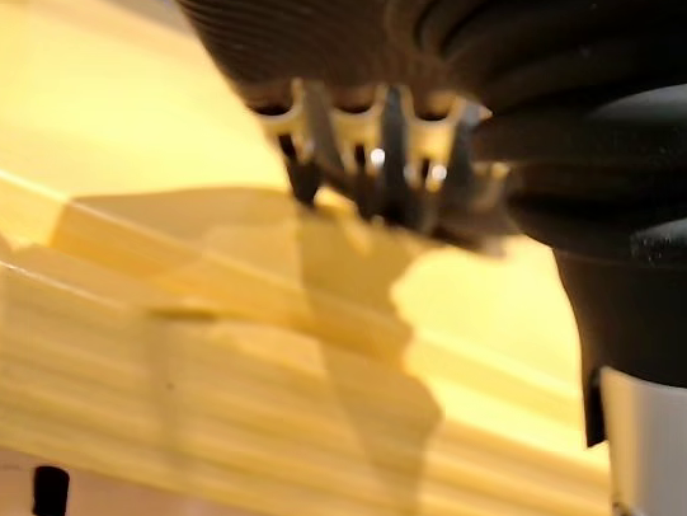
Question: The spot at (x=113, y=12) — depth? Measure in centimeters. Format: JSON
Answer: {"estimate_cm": 15.1}

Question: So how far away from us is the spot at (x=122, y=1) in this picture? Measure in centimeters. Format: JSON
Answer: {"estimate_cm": 15.3}

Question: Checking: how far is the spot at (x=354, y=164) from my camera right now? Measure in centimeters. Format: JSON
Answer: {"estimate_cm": 13.9}

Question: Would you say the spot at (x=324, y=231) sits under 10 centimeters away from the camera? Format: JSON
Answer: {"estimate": false}

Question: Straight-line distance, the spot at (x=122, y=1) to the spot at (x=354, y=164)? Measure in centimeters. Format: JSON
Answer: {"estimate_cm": 10.5}

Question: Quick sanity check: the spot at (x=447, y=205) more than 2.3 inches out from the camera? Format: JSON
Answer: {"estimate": true}

